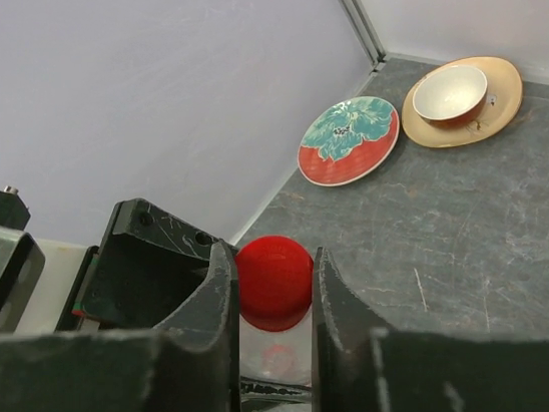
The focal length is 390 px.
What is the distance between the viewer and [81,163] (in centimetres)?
66.4

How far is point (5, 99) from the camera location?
0.571m

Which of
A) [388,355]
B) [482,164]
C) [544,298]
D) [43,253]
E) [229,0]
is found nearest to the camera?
[388,355]

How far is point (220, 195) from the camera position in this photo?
846 millimetres

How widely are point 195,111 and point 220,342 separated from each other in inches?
28.12

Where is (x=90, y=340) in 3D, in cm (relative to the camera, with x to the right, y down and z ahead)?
(-1.6, 1.2, 3.4)

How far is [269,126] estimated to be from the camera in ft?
2.767

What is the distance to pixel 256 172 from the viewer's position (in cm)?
87.4

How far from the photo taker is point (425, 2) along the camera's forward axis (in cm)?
68.6

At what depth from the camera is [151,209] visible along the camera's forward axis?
20.8 centimetres

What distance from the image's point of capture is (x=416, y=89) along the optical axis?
0.663 meters

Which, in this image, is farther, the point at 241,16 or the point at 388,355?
the point at 241,16

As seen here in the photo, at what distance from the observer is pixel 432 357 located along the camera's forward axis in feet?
0.106

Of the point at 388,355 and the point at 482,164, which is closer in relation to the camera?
the point at 388,355

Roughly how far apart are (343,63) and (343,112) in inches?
5.56

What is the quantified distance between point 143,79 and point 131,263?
1.772ft

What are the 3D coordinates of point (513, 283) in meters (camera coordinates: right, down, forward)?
(0.310, 0.100, 0.496)

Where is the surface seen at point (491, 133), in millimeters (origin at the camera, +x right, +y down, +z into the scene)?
(340, -113, 598)

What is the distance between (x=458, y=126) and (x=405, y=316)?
0.318m

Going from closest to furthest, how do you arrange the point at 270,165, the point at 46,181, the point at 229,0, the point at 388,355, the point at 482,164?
the point at 388,355, the point at 482,164, the point at 46,181, the point at 229,0, the point at 270,165

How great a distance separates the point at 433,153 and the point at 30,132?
0.650 m

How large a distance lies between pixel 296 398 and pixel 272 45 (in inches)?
27.90

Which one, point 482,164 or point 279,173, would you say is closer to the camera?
point 482,164
